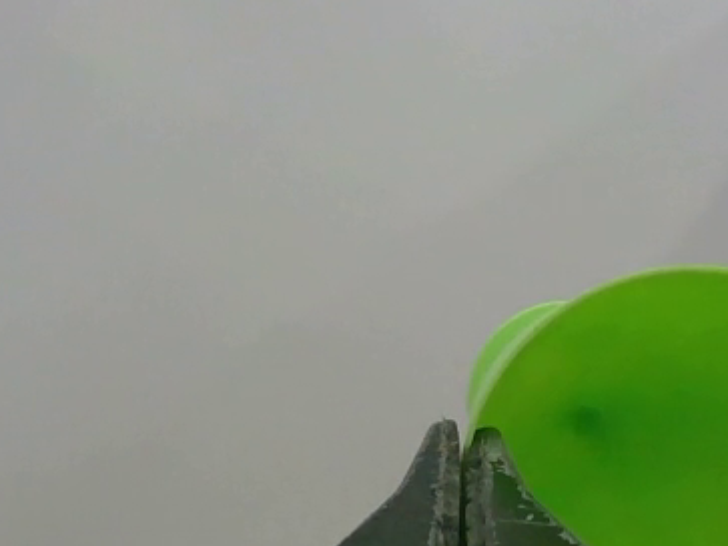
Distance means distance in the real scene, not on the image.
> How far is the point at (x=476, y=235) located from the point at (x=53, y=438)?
36 cm
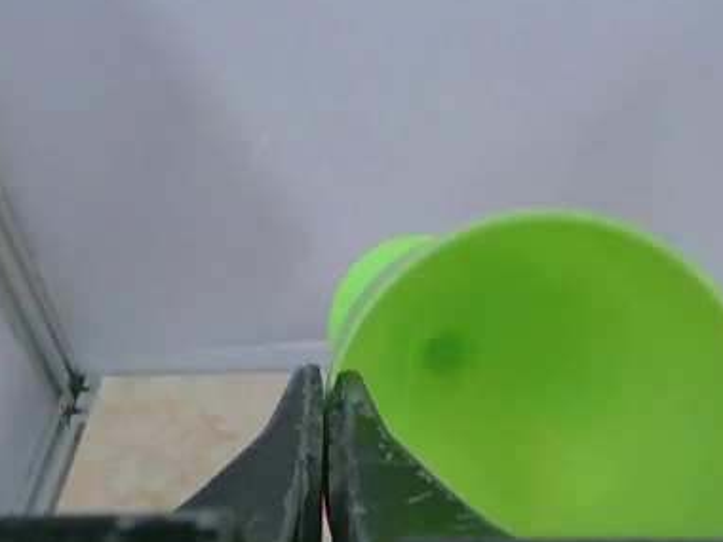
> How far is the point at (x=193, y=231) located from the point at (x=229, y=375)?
16 cm
